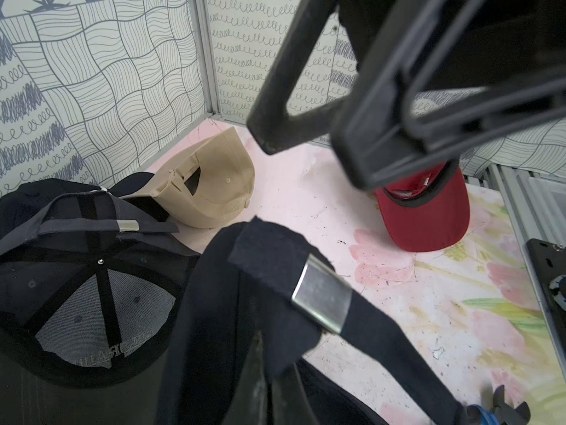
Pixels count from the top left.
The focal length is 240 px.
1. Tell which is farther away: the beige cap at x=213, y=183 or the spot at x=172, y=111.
the spot at x=172, y=111
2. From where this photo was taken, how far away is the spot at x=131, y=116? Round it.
47 centimeters
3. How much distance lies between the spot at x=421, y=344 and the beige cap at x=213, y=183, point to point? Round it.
39 centimeters
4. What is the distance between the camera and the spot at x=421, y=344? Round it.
32 centimeters
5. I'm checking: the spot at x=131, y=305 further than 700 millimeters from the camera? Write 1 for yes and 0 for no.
0
